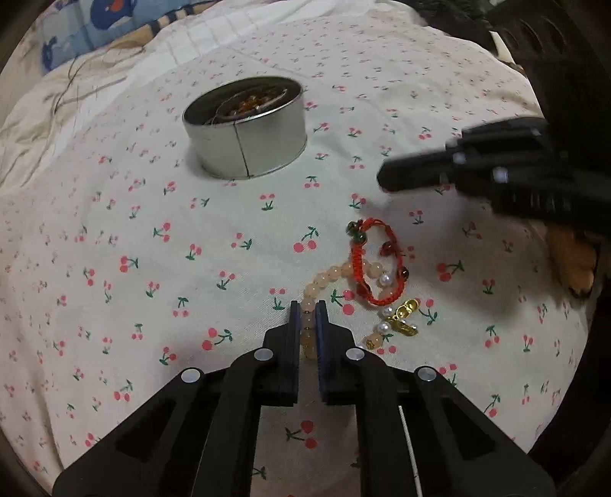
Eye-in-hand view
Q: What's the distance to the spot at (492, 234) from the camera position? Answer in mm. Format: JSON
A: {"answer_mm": 126}
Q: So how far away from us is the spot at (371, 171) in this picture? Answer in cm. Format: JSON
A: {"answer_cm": 16.2}
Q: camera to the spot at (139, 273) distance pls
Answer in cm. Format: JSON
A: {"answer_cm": 13.3}
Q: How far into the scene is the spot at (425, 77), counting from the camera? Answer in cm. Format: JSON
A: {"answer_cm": 21.8}
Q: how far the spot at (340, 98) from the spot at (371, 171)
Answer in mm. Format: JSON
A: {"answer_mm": 103}
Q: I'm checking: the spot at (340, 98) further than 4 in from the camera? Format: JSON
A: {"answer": true}
